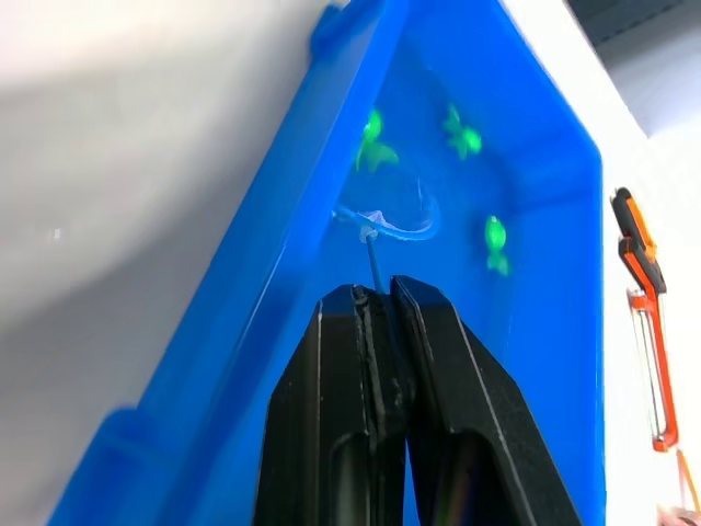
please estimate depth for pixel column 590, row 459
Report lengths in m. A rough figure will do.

0.19 metres

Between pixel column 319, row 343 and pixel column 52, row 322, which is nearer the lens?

Pixel column 319, row 343

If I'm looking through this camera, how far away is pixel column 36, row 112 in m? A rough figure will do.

0.13 metres

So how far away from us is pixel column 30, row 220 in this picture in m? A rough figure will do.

0.12 metres

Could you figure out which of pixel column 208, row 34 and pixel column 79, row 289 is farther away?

Pixel column 208, row 34

